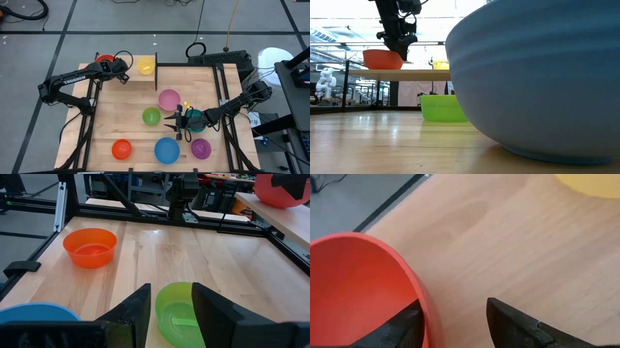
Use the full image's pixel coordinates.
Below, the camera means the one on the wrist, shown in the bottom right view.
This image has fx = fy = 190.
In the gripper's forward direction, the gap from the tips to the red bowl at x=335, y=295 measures 4.6 centimetres.
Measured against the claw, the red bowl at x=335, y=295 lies left.
